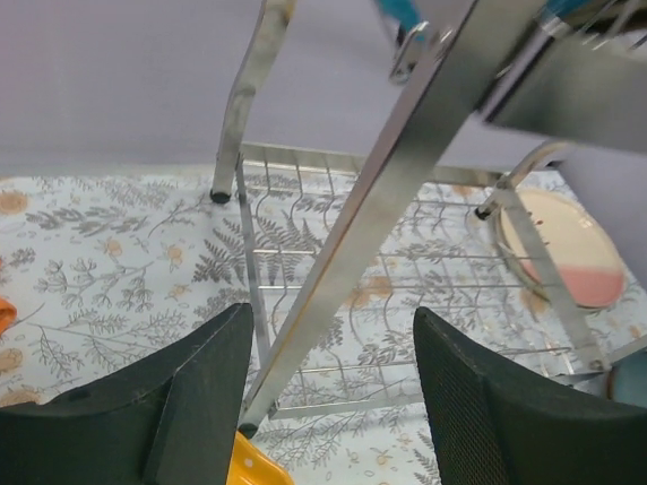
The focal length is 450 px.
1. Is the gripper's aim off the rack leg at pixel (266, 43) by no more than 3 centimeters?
no
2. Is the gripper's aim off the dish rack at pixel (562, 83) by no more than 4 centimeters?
no
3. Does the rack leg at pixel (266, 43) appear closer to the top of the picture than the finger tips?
yes
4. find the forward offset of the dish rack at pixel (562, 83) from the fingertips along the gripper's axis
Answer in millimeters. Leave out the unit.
33
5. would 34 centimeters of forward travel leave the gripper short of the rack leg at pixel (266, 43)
no
